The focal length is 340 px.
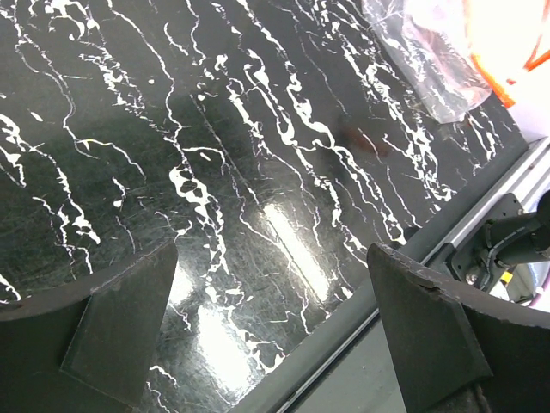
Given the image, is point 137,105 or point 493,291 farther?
point 493,291

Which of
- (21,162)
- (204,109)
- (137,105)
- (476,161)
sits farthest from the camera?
(476,161)

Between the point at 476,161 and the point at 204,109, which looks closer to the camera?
the point at 204,109

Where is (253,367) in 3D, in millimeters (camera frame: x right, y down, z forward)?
(-20, 139, 293)

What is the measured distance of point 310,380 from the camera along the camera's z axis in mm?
313

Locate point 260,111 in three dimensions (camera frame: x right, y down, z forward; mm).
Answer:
(-17, -107, 366)

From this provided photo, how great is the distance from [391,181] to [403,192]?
22mm

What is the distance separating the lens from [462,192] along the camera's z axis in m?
0.48

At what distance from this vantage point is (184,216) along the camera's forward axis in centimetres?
30.2

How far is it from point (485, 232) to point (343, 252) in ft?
0.76

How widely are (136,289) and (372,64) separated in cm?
46.3

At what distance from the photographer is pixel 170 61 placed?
33.6 centimetres

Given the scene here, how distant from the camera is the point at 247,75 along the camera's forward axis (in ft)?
1.22

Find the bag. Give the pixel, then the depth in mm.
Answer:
(430, 60), 518 mm

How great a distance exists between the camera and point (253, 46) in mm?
385

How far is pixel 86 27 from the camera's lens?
1.015 feet

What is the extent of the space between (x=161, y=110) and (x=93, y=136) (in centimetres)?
6.5

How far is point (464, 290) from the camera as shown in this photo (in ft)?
0.30
